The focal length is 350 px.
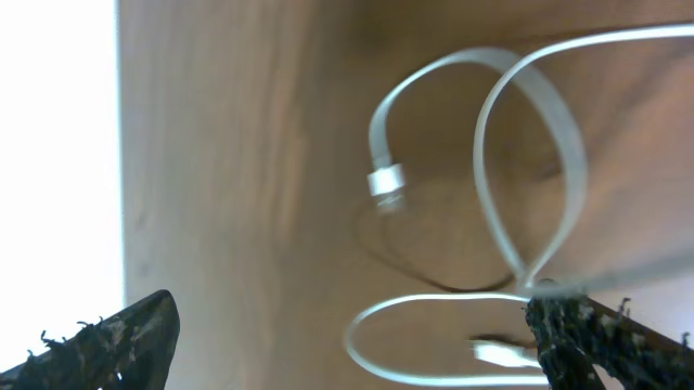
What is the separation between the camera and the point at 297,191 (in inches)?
10.25

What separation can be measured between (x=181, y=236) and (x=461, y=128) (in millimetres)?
325

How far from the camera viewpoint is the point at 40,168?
1.422 ft

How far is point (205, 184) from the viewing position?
337 millimetres

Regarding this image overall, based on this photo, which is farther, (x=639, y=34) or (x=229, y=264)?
(x=229, y=264)

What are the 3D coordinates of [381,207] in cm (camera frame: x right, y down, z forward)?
(2.3, 0.9, 21.7)

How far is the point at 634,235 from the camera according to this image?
0.142 meters

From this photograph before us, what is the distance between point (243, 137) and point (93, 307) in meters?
0.465

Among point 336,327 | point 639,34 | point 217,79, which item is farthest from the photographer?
point 217,79

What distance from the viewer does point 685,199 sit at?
0.131m

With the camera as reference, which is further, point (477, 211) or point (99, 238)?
point (99, 238)

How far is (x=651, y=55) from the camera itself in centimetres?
13.1

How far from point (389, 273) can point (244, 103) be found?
175mm

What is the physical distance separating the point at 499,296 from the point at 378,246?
0.244 feet

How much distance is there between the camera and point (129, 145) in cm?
43.3

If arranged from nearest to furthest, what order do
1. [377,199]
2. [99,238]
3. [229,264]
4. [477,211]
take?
[477,211] → [377,199] → [229,264] → [99,238]

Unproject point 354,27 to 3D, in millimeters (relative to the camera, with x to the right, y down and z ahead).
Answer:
(6, -99, 208)

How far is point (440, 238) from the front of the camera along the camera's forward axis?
0.195 m

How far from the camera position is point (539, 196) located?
6.37 inches

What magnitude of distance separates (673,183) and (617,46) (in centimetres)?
5.7

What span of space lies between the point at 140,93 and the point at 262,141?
215 mm

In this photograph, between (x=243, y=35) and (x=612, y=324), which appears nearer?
(x=612, y=324)

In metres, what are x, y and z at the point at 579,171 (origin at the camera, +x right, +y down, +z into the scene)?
(0.102, -0.009, 0.151)
